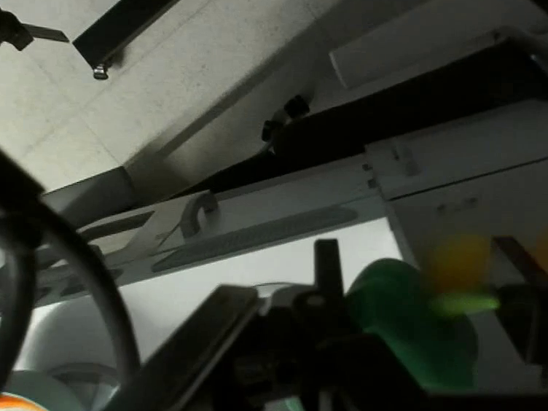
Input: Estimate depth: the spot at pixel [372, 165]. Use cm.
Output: That's 63.1cm.
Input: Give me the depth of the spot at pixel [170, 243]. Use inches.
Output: About 22.5in.
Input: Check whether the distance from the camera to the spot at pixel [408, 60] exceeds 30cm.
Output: yes
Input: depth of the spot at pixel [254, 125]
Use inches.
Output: It's about 51.2in away.
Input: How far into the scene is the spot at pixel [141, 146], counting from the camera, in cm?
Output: I'd estimate 134.7cm.
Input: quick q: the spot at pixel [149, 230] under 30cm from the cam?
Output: no
